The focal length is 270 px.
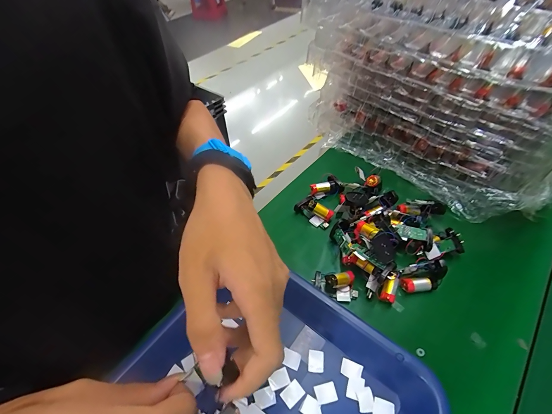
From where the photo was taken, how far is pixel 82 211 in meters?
0.276

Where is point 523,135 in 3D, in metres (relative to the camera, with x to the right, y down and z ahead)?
(0.257, -0.074, 0.277)

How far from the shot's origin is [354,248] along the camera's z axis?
12.22 inches

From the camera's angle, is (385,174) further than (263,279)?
Yes

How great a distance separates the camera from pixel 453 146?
35.2cm

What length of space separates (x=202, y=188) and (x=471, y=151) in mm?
333

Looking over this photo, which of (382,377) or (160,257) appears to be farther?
(160,257)

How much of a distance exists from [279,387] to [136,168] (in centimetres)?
26.2

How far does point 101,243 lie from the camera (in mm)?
282

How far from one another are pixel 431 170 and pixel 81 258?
1.519 feet

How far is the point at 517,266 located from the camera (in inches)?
15.86

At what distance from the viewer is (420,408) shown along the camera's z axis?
0.237 meters

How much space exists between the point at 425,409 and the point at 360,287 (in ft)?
0.390

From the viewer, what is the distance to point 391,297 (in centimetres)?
29.7

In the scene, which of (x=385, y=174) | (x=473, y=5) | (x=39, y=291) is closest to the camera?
(x=39, y=291)

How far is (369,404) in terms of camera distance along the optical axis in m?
0.248

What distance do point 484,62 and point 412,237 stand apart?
0.704 ft

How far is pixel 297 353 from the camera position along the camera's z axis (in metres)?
0.276

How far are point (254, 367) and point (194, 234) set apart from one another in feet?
0.305

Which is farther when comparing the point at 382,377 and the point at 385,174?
the point at 385,174

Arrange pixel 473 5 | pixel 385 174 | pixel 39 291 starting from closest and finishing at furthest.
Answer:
1. pixel 39 291
2. pixel 473 5
3. pixel 385 174

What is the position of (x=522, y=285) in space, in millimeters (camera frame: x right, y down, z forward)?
(374, 119, 404)

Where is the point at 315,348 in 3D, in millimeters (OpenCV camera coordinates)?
(41, 148, 278)
